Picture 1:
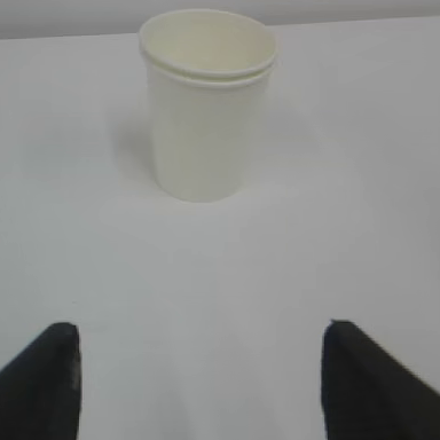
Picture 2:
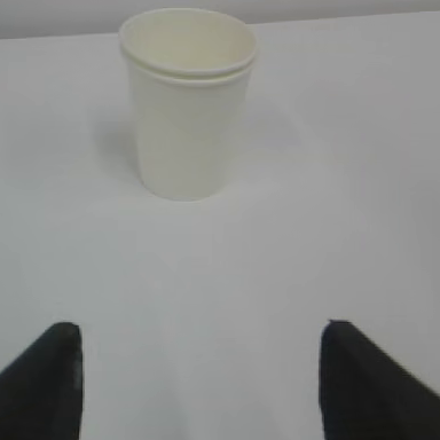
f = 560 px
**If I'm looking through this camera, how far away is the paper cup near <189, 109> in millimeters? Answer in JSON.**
{"estimate_mm": 277}

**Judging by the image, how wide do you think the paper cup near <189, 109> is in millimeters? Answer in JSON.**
{"estimate_mm": 57}

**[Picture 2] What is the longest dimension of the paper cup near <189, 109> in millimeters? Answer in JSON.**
{"estimate_mm": 106}

